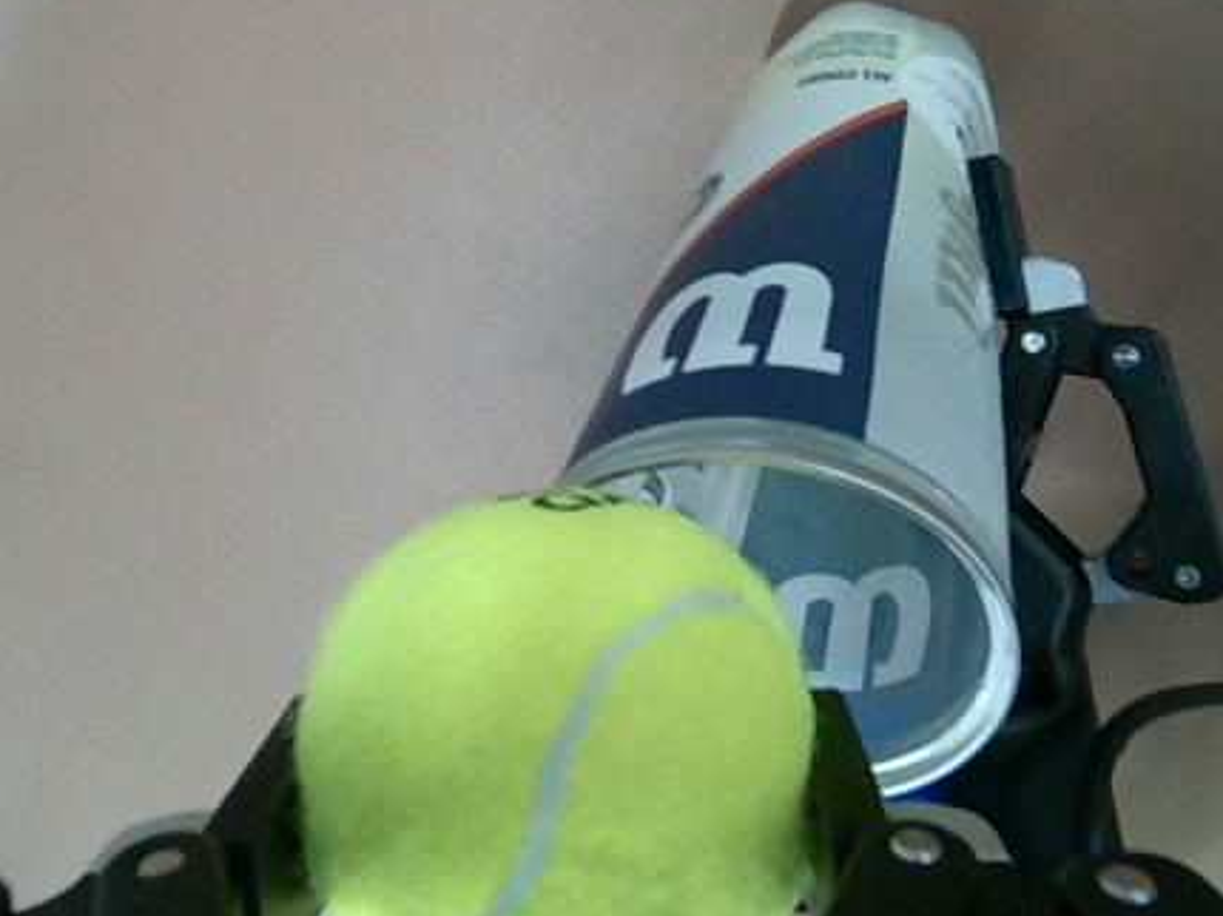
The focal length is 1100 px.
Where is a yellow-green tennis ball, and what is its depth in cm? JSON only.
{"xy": [556, 758], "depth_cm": 11.6}
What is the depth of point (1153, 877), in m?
0.10
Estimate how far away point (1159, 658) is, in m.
0.43
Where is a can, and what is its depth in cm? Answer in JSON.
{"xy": [800, 393], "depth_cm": 16.7}
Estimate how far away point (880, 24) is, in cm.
28.9
